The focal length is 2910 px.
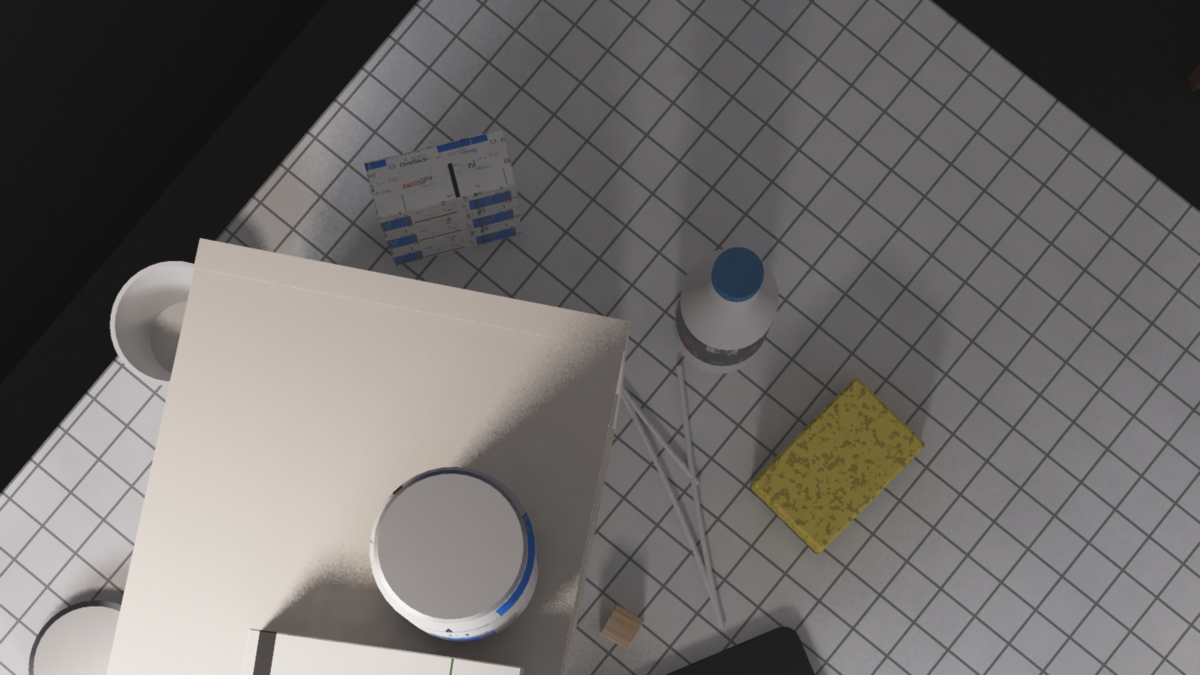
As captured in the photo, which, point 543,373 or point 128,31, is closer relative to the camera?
point 543,373

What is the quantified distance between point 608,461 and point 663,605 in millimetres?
101

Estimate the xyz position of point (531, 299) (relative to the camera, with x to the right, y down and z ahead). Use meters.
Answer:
(-0.045, -0.025, 1.924)

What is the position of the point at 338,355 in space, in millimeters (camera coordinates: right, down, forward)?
(-137, 9, 1520)

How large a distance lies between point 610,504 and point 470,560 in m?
0.55

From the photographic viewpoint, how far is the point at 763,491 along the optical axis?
6.142 ft

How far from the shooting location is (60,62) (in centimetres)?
220.4

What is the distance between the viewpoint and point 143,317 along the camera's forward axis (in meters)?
1.90

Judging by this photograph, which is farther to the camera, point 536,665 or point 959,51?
point 959,51

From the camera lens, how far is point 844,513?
73.62 inches

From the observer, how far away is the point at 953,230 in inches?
76.09

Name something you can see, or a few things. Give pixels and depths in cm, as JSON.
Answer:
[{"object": "cube", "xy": [621, 627], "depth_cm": 187.4}, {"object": "sponge", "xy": [837, 466], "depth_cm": 187.4}]

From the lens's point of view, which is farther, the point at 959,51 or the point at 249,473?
the point at 959,51

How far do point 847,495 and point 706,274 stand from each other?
0.676ft

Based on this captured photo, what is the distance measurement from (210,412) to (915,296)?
58.5cm

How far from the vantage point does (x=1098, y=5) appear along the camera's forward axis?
9.077 feet

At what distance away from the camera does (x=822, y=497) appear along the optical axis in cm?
187.1

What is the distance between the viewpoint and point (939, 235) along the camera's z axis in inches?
76.07
